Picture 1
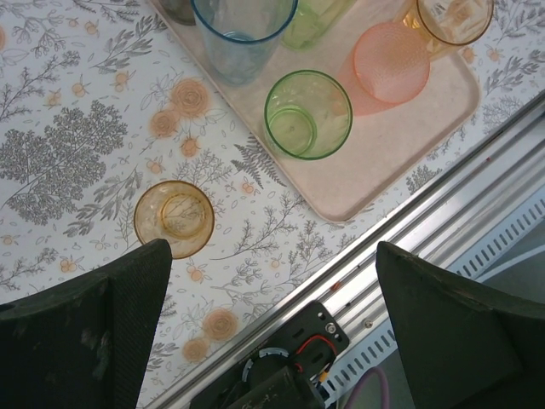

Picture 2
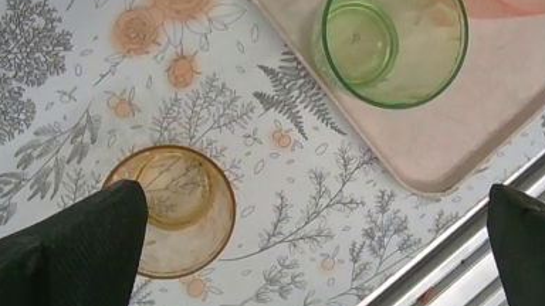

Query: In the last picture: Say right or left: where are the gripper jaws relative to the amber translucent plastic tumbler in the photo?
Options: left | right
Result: right
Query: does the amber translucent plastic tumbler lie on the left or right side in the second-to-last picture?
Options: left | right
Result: right
